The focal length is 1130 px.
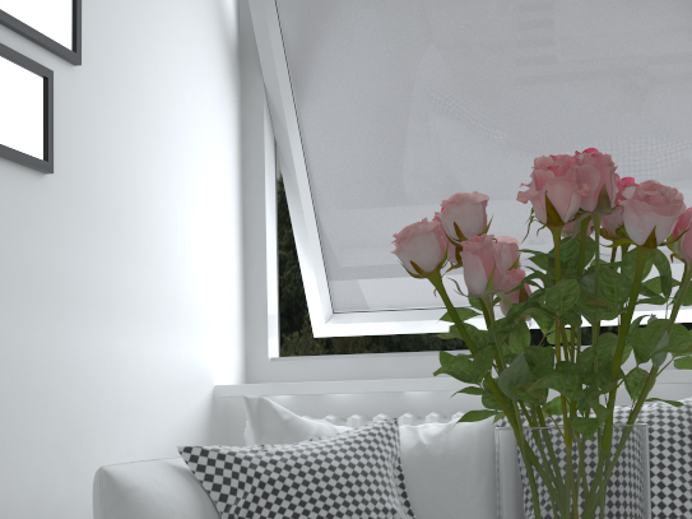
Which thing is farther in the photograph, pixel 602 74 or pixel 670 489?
pixel 602 74

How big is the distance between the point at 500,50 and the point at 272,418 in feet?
4.09

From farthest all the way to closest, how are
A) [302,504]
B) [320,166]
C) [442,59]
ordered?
[320,166] → [442,59] → [302,504]

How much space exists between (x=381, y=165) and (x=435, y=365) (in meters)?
0.62

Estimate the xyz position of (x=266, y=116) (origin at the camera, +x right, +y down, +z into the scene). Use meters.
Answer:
(-0.21, -0.39, 3.16)

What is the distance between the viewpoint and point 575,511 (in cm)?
109

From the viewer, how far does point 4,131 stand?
80.8 inches

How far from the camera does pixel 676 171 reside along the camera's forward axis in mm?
3002

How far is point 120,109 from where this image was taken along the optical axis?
249cm

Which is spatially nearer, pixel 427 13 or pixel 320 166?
pixel 427 13

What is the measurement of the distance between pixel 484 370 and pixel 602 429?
132 mm

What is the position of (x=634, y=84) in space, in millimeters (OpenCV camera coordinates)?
(752, -457, 2941)

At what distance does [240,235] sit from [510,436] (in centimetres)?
202

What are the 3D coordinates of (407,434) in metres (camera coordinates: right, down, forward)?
(0.13, 0.37, 2.38)

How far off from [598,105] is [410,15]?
55 centimetres

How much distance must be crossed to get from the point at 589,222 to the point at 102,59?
146 centimetres

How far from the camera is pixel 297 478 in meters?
2.08

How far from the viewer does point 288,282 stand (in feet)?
24.9

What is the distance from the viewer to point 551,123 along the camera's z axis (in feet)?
9.95

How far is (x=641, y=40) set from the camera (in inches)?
114

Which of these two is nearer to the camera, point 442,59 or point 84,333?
point 84,333

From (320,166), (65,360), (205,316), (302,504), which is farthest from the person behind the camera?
(320,166)

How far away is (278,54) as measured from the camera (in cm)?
313
